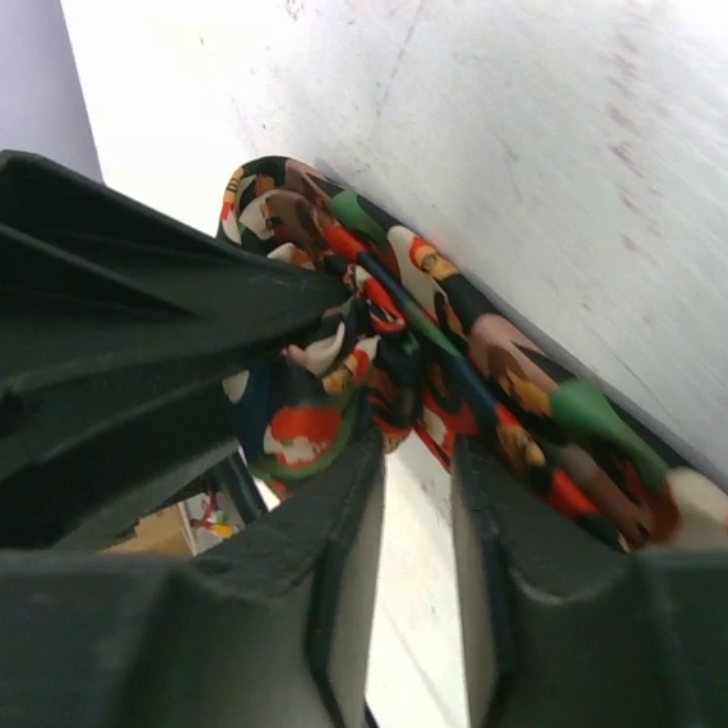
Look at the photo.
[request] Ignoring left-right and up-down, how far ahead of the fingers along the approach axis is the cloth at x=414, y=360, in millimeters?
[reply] 14mm
